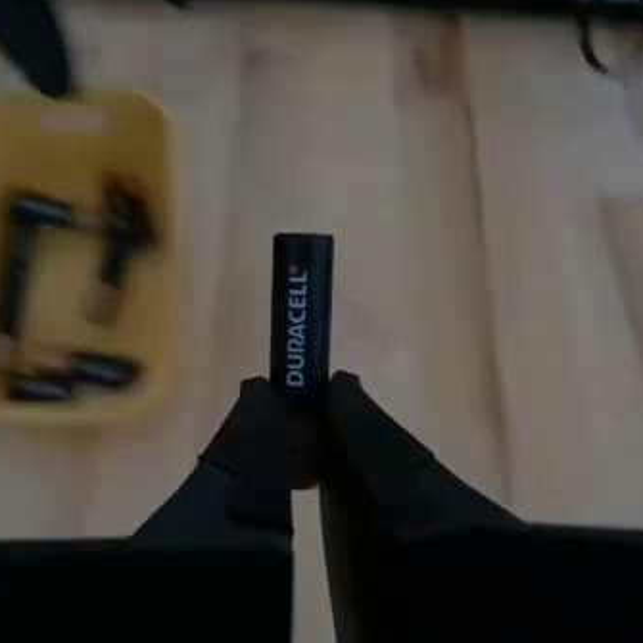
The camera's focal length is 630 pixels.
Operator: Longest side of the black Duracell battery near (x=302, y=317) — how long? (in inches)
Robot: 1.1 inches
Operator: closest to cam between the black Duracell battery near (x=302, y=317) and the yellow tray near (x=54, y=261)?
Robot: the black Duracell battery
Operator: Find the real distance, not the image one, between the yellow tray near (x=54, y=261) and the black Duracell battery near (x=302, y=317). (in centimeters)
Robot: 23.2 centimeters
